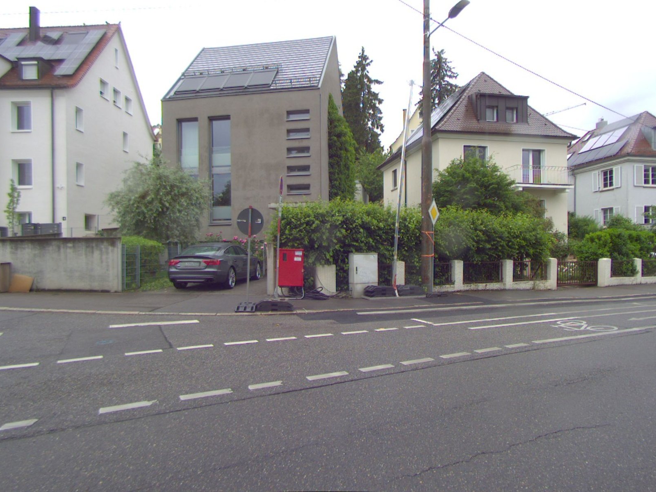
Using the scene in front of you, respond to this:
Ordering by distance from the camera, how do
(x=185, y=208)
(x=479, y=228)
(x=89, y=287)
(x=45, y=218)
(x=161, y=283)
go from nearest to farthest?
1. (x=89, y=287)
2. (x=161, y=283)
3. (x=479, y=228)
4. (x=185, y=208)
5. (x=45, y=218)

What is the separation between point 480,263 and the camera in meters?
15.0

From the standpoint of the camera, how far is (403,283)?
1162 cm

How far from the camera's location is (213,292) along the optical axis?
37.7 feet

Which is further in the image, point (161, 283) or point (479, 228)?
point (479, 228)

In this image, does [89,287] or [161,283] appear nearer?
[89,287]

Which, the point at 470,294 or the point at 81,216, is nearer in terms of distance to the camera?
the point at 470,294

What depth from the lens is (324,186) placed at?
1996cm

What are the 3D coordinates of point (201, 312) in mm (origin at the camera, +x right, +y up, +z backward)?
(-2652, -1331, -8465)

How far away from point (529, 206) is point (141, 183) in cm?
1722

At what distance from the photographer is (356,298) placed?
11.3 m

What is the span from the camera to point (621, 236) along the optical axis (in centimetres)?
1851

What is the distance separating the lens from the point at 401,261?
12435mm

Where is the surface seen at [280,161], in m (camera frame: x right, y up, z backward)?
(-2.20, 3.73, -18.66)

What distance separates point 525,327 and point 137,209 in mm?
13143

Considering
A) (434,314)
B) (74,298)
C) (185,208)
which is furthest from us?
(185,208)

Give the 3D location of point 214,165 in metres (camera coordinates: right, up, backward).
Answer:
(-5.43, 3.68, -19.37)

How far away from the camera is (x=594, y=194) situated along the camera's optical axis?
1325 inches

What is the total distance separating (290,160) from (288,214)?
7564 mm

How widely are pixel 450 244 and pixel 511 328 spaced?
20.1 ft

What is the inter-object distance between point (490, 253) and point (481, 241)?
92.6 inches

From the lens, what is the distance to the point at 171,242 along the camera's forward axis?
1778 centimetres

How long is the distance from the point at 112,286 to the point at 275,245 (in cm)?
490
